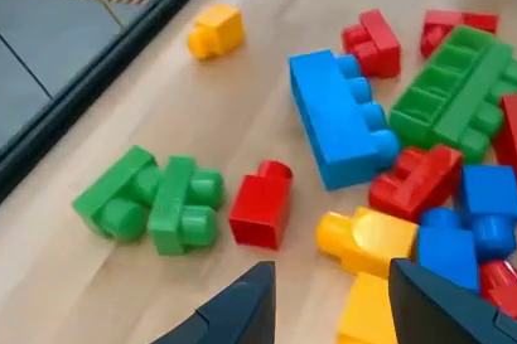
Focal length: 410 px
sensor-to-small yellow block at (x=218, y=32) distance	397 mm
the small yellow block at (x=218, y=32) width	60 mm
